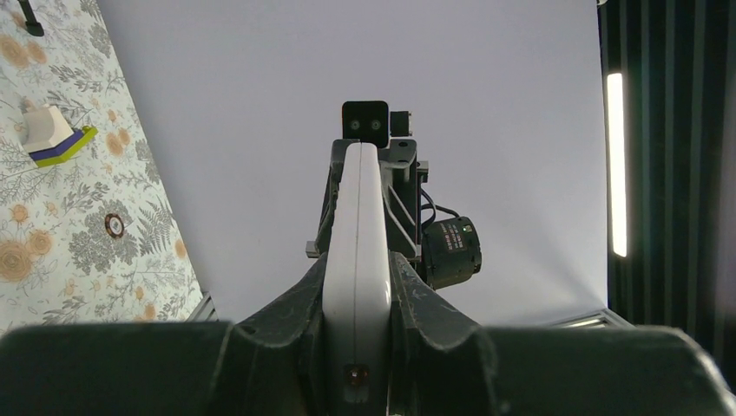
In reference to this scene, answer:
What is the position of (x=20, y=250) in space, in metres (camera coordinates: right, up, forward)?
(-0.383, -0.042, 0.405)

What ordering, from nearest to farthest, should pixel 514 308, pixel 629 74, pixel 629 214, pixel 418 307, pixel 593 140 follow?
pixel 418 307
pixel 593 140
pixel 514 308
pixel 629 74
pixel 629 214

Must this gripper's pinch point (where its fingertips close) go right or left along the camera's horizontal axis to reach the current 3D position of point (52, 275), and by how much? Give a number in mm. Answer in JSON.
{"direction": "left", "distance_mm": 375}

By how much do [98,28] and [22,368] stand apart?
834mm

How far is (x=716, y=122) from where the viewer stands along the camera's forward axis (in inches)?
74.81

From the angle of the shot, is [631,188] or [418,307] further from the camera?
[631,188]

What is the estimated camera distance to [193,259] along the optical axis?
2.694ft

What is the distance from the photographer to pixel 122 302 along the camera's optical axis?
547 mm

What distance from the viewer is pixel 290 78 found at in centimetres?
74.5

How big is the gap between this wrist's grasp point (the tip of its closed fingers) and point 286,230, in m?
0.70

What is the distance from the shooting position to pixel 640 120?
2283mm

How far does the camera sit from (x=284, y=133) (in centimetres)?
77.1

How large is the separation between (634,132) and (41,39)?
2.79 meters

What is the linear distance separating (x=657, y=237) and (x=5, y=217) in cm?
295.1

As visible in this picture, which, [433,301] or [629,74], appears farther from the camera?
[629,74]

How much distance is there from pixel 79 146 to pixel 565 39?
0.88 metres

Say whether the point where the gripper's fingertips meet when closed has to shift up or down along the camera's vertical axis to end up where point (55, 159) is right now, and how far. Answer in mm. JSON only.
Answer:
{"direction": "up", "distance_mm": 83}

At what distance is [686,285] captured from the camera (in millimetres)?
2210

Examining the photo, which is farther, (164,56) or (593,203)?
(593,203)

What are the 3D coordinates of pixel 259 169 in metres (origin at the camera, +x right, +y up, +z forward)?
(-0.233, 0.090, 0.785)

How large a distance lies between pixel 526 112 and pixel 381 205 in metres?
0.77

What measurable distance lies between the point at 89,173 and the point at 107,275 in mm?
151

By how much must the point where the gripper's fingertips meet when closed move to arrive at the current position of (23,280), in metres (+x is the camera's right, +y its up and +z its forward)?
(-0.373, -0.055, 0.251)

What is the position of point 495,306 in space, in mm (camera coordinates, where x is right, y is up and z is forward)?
(308, -232, 914)

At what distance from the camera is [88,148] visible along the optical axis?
1.816 ft

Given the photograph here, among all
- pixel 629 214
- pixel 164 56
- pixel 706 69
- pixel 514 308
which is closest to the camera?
pixel 164 56

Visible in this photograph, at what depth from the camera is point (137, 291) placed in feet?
1.94
